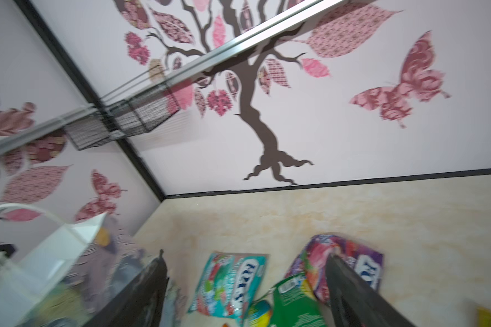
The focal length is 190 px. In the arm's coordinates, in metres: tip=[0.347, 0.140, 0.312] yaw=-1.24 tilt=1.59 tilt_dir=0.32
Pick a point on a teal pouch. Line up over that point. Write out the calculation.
Teal pouch: pixel (231, 285)
Going straight down, the gripper lands: below the image
Error right in the image ≈ -0.121 m
Error up in the image ≈ 0.170 m
Image right, in the arm's axes = (cos(yaw), sin(yaw)) = (cos(-1.24), sin(-1.24)) = (0.325, -0.946)
Image up, in the arm's axes = (-sin(yaw), cos(yaw)) = (0.946, 0.325)
Move = error right × image right + error up × image up = -0.121 × (0.325, -0.946) + 0.170 × (0.946, 0.325) = (0.121, 0.170) m
New position = tip + move = (0.347, 0.140) + (0.121, 0.170) = (0.468, 0.310) m
Distance to move = √(0.121² + 0.170²) = 0.209 m
Lined up before the move (within 0.02 m)? 0.209 ≥ 0.02, so no
